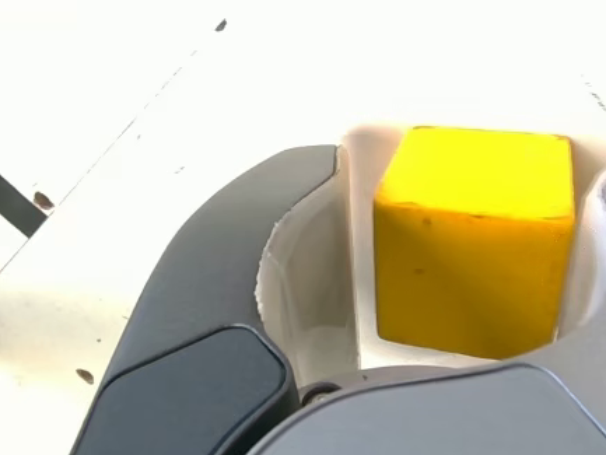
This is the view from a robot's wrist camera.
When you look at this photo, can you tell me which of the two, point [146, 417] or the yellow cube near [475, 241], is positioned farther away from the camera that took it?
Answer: The yellow cube near [475, 241].
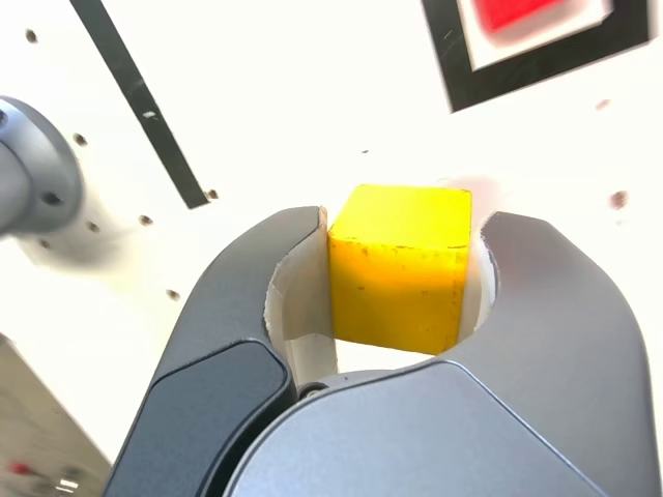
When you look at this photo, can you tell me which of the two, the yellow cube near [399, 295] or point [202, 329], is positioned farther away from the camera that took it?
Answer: The yellow cube near [399, 295].
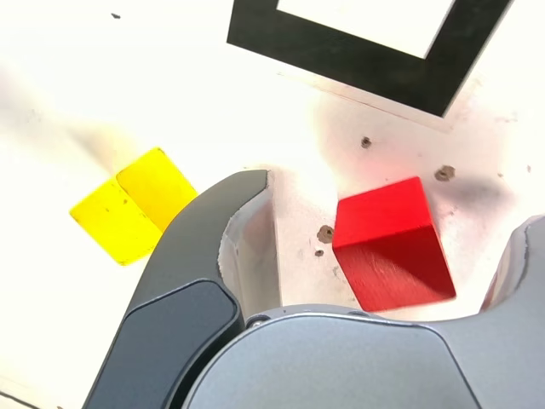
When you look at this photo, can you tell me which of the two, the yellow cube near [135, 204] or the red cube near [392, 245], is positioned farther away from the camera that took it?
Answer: The yellow cube.
